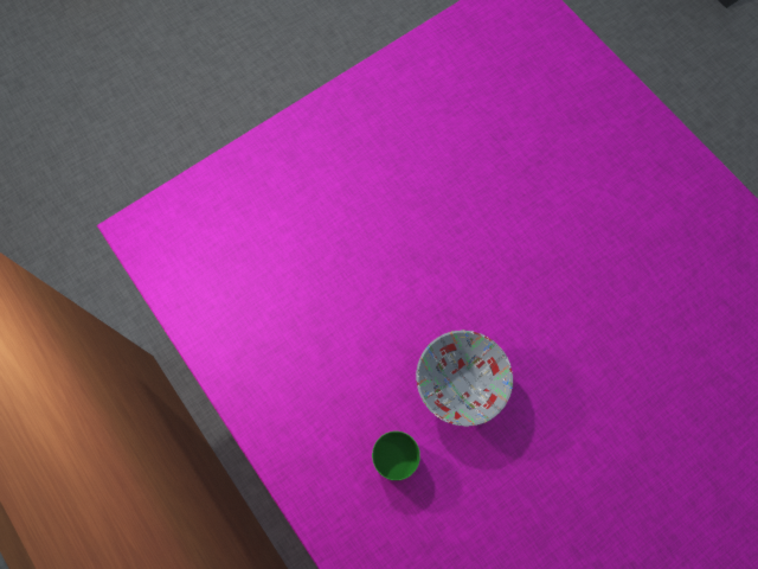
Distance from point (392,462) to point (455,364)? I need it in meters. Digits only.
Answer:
0.19
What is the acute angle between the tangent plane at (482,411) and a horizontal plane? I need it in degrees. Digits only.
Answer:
52
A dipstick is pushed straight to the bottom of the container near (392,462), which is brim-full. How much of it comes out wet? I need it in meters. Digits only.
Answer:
0.04
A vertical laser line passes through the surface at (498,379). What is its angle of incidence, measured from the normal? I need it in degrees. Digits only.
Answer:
51
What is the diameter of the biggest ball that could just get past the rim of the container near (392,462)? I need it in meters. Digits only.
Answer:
0.07
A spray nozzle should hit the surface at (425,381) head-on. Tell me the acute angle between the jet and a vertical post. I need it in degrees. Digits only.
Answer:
52
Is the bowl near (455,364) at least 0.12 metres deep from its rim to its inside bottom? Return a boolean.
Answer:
False
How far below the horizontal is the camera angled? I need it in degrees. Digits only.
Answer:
72
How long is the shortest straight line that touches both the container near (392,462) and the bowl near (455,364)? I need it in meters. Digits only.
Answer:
0.05
